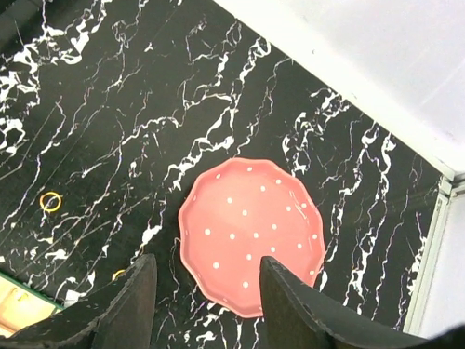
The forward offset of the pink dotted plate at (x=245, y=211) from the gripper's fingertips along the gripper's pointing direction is 0.220 m.
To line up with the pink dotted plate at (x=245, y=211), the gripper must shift right.
